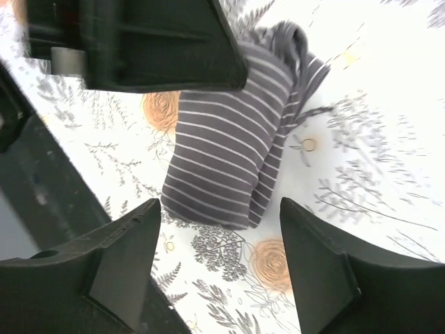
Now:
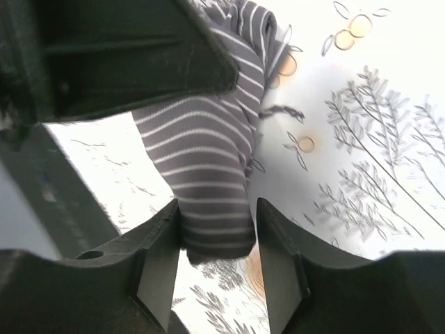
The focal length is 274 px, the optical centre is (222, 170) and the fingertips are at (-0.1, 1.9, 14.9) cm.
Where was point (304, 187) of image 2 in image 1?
[305, 181]
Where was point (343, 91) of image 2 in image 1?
[339, 102]
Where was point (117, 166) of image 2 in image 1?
[124, 166]
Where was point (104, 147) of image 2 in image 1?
[111, 148]
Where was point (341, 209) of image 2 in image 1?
[337, 199]
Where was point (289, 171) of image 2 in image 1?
[293, 168]
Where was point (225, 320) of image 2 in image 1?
[227, 311]
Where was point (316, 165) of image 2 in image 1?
[316, 163]
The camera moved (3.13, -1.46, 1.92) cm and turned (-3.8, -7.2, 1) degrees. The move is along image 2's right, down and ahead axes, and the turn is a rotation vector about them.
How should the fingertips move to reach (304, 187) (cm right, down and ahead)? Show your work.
Match in image 1: (305, 181)
Lens distortion: small
Without the rotation = (305, 181) rotated by (3.8, 7.2, -1) degrees = (344, 161)
Disparity in x = 344 - 304 = 40 px
Pixels from centre = 344 - 222 = 122 px
Depth = (focal length · move right - pixels from centre · move ahead) / disparity = (274 · 3.13 - 122 · 1.92) / 40 = (857.62 - 234.24) / 40 = 623.38 / 40 = 15.6 cm
Right of the camera = (x - centre x) · depth / focal length = (304 - 222) · 15.6 / 274 = 4.7 cm
Down from the camera = (y - centre y) · depth / focal length = (187 - 170) · 15.6 / 274 = 1.0 cm
From the fingertips = (right, down, depth) - fingertips = (4.7, 1.0, 15.6) - (-0.1, 1.9, 14.9) = (4.8, -0.9, 0.7) cm
Between the fingers? maybe
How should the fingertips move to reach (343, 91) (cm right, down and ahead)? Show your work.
Match in image 1: (339, 102)
Lens distortion: small
Without the rotation = (339, 102) rotated by (3.8, 7.2, -1) degrees = (384, 75)
Disparity in x = 384 - 343 = 41 px
Pixels from centre = 384 - 222 = 162 px
Depth = (focal length · move right - pixels from centre · move ahead) / disparity = (274 · 3.13 - 162 · 1.92) / 41 = (857.62 - 311.04) / 41 = 546.58 / 41 = 13.3 cm
Right of the camera = (x - centre x) · depth / focal length = (343 - 222) · 13.3 / 274 = 5.9 cm
Down from the camera = (y - centre y) · depth / focal length = (91 - 170) · 13.3 / 274 = -3.8 cm
From the fingertips = (right, down, depth) - fingertips = (5.9, -3.8, 13.3) - (-0.1, 1.9, 14.9) = (6.0, -5.7, -1.6) cm
Between the fingers? no
